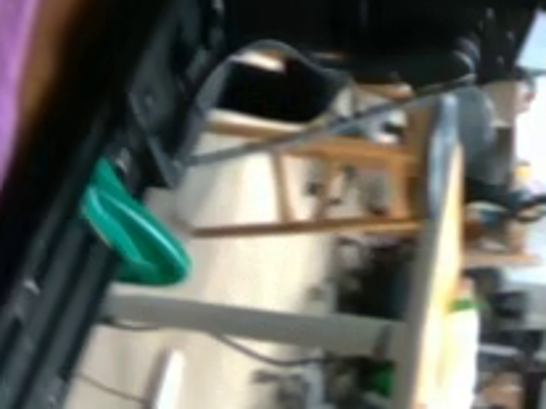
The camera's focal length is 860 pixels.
The range from the camera to the surface at x=278, y=257 is 3223 millimetres.
Comparing the surface at x=410, y=27 and the surface at x=294, y=331, the smaller distance from the camera belongs to the surface at x=410, y=27.
The surface at x=162, y=14 lies at roughly 337 millimetres from the camera.
The surface at x=19, y=159 has a depth from the camera of 306 millimetres.
From the look of it, the surface at x=69, y=341 is 320 millimetres from the camera.
The surface at x=207, y=376 lies at roughly 2663 millimetres from the camera.
The direct distance between the surface at x=19, y=159 and the surface at x=278, y=257 works out to 2926 millimetres.
The real-world distance between the surface at x=207, y=376 and the surface at x=294, y=331 is approximately 1107 millimetres.
